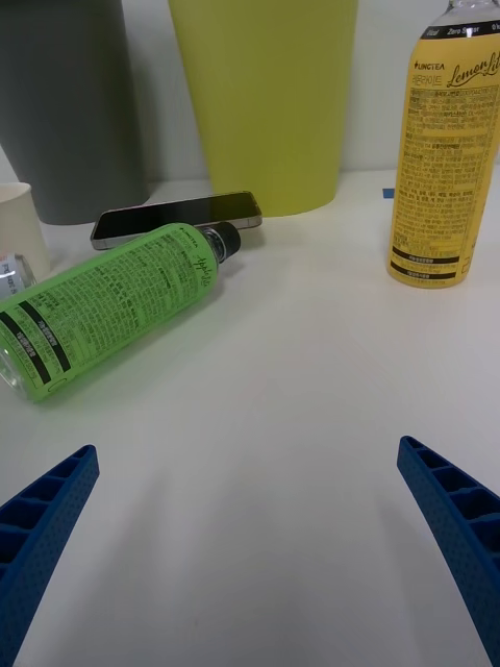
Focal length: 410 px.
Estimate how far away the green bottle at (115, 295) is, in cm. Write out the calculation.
Real span ≈ 6.1 cm
Endpoints: (96, 257), (137, 339)
Span in pixels = √((137 - 96)² + (339 - 257)²) = 92 px
Distance = focal length × real span / span in pixels = 410 × 6.1 / 92 = 27.2 cm
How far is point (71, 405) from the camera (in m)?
0.253
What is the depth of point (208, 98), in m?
0.419
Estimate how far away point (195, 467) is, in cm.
20.8
